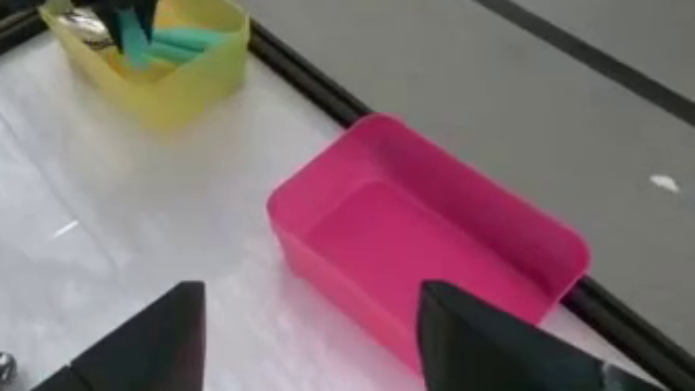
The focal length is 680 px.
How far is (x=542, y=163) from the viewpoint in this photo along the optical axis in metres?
1.69

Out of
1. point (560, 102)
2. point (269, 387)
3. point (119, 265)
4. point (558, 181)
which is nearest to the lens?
point (269, 387)

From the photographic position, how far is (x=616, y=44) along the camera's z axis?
194.0cm

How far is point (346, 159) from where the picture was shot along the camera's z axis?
516 millimetres

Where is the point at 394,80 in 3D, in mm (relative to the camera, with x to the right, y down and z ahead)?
(117, -310, 1847)

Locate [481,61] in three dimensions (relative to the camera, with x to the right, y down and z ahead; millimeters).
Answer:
(353, -364, 1895)

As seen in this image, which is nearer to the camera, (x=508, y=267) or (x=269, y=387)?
(x=269, y=387)

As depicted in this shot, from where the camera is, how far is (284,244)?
48.1cm

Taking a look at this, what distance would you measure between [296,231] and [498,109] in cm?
136.9

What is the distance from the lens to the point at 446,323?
0.10 metres

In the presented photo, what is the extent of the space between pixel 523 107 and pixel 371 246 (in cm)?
136.7

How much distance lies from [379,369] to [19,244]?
11.80 inches

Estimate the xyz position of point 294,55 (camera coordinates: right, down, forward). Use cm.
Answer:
(-5.2, -13.1, 63.0)

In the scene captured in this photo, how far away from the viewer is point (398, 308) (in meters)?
0.49

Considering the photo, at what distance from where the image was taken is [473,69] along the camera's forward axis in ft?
6.14

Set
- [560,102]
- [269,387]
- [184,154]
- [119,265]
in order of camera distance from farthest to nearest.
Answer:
[560,102], [184,154], [119,265], [269,387]

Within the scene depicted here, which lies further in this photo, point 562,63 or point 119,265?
point 562,63

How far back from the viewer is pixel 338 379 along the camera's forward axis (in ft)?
1.52

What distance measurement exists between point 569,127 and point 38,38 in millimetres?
1392

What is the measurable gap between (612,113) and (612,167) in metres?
0.17

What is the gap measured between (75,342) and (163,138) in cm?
20.0

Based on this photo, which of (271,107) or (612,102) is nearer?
(271,107)

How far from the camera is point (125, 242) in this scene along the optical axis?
1.702 ft
